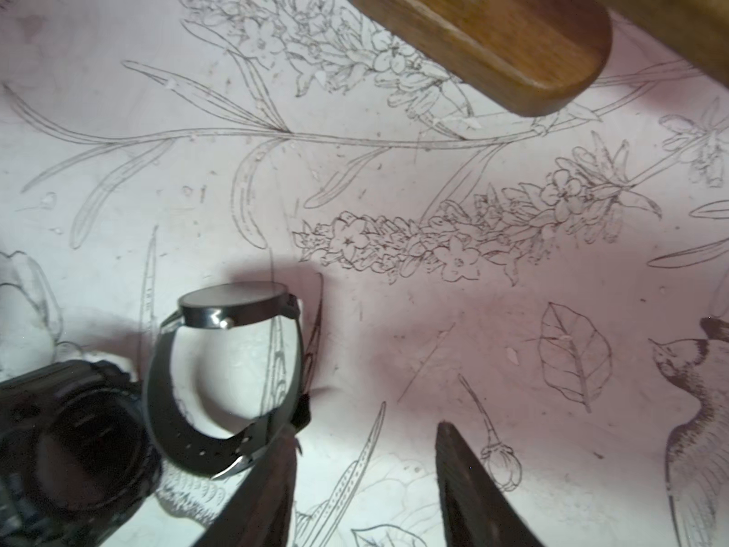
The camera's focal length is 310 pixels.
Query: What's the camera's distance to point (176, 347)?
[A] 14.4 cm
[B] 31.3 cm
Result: A
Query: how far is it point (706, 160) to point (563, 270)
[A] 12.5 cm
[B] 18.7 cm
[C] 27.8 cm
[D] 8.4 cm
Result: D
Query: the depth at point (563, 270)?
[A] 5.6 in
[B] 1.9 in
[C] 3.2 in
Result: A
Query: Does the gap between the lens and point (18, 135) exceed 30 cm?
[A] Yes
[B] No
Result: B
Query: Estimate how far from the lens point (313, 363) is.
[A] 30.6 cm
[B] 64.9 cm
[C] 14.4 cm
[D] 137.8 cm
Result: C
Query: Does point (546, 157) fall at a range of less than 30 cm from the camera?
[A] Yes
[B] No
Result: A
